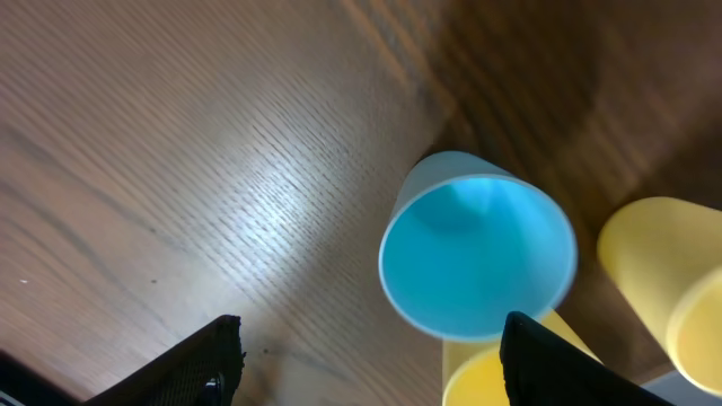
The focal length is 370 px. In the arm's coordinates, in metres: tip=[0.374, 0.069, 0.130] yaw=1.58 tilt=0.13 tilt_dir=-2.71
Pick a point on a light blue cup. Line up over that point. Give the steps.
Light blue cup: at (477, 254)
Where the gripper would land: (374, 184)
Gap right in the picture: about 0.059 m
Gap up in the picture: about -0.029 m
Picture right, in the arm's axes = (cos(yaw), sin(yaw)) = (cos(1.58), sin(1.58)) = (-0.009, 1.000)
Picture up, in the arm's axes = (-sin(yaw), cos(yaw)) = (-1.000, -0.009)
Move = gap right * picture right + gap up * picture up = 0.059 * (-0.009, 1.000) + (-0.029) * (-1.000, -0.009) = (0.028, 0.059) m
Goal = tip + move = (0.374, 0.069) + (0.028, 0.059) = (0.402, 0.128) m
Distance to move = sqrt(0.028^2 + 0.059^2) = 0.065 m
Lined up before moving (within 0.02 m)? 0.065 >= 0.02, so no
